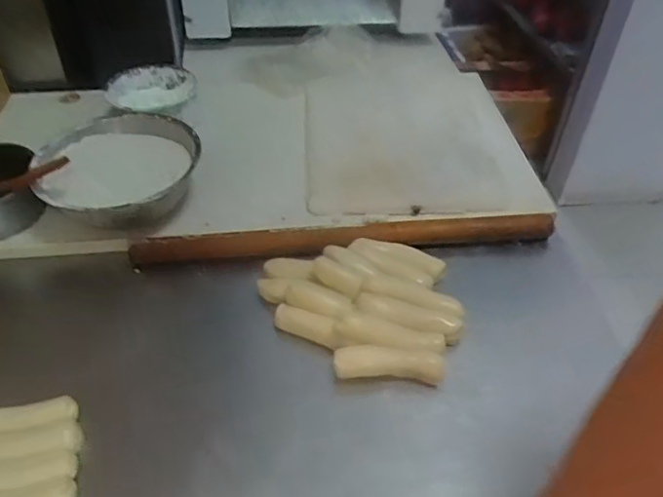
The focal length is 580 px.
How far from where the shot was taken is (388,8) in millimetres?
1228

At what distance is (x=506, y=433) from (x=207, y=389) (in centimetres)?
29.4

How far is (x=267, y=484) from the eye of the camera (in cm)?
52.3

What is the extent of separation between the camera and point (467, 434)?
55.3 centimetres

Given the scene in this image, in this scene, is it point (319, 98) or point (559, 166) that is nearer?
point (319, 98)

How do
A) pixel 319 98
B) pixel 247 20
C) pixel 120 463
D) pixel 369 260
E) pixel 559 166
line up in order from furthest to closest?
pixel 559 166
pixel 247 20
pixel 319 98
pixel 369 260
pixel 120 463

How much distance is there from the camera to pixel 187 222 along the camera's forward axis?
734mm

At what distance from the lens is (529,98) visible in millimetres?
2147

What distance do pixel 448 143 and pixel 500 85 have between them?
1495mm

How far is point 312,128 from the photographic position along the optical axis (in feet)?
3.320

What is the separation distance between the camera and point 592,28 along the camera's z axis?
1818 millimetres

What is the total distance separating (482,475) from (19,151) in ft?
2.196

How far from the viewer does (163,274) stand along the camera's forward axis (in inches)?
27.44

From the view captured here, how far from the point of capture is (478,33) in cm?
265.3

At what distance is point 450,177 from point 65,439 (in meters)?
0.556

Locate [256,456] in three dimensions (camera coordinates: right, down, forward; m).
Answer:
(-0.070, 0.194, 0.543)

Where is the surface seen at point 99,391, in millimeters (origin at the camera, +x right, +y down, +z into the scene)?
(-231, 143, 581)

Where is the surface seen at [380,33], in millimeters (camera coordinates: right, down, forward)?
(95, -414, 1121)

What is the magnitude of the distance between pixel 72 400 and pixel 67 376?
0.045 m

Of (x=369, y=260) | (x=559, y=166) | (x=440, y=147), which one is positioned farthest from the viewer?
(x=559, y=166)

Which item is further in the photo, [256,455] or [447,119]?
[447,119]

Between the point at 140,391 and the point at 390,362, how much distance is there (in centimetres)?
25.1
